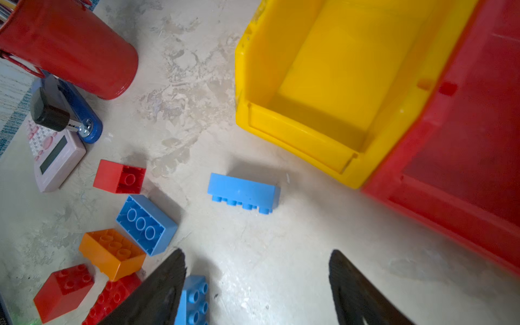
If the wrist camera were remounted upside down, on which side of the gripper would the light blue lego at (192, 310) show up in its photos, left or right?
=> right
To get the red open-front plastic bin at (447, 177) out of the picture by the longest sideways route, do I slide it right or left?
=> left
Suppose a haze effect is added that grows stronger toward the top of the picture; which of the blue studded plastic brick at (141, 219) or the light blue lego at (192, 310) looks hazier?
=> the blue studded plastic brick
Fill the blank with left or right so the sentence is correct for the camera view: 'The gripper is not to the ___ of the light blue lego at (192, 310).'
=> left
